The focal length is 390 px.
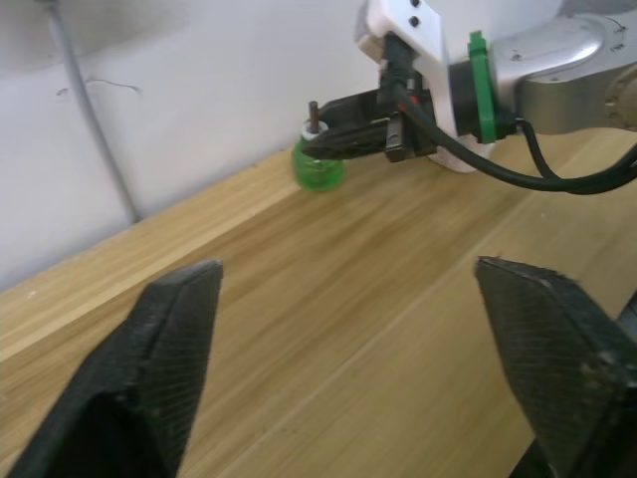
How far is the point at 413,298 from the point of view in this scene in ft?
0.960

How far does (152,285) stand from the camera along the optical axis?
80 millimetres

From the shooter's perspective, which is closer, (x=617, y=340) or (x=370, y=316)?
(x=617, y=340)

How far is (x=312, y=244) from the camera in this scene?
0.324 metres

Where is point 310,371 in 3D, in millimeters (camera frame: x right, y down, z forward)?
(-6, 88, 258)

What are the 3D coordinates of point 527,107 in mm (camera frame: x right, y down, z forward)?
(126, -79, 236)

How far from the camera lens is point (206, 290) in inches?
3.49

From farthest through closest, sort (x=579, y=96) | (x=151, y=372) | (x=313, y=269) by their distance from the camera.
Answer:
(x=313, y=269) > (x=579, y=96) > (x=151, y=372)

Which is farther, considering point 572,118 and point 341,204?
point 341,204

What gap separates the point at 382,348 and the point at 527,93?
0.183 m

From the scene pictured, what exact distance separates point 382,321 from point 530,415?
20.5 centimetres

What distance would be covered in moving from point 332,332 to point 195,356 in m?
0.204

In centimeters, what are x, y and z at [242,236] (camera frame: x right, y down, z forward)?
(-6.4, -0.1, 33.0)

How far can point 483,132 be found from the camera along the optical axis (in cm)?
24.7

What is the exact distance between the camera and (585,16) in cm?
23.3

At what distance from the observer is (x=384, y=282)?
0.301 meters

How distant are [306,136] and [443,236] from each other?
141mm

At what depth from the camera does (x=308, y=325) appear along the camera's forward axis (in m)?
0.278

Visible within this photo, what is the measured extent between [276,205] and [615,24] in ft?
0.857

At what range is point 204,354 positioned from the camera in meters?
0.084

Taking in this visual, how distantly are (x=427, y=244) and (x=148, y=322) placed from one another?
28.4 centimetres

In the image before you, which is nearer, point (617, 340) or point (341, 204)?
point (617, 340)

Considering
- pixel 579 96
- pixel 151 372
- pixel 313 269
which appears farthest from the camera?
pixel 313 269
